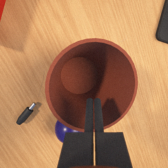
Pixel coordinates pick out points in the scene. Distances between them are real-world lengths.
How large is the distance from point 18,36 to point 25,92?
0.239 ft

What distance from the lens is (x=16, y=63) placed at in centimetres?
17.6

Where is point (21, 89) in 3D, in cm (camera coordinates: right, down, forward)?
(-8.4, 0.8, 18.4)

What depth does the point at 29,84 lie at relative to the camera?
0.184 m

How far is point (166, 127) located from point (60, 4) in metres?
0.280

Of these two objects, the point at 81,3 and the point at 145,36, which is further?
the point at 145,36

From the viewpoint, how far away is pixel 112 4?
0.608ft

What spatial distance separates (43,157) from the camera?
211 mm

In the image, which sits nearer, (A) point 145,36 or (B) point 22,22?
(B) point 22,22

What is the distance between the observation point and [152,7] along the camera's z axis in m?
0.199

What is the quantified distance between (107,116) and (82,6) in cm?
14.5

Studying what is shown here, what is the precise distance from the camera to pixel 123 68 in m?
0.135

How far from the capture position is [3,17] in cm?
16.3

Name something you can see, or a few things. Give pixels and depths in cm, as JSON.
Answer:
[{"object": "plug", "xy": [26, 114], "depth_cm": 18.1}, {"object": "cup", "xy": [91, 80], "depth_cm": 19.7}]

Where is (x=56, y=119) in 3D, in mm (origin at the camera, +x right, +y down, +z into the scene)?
(-42, 54, 203)

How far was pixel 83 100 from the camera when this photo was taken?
180 millimetres

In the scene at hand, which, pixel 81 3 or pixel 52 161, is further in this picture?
pixel 52 161

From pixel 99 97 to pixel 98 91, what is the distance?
13mm
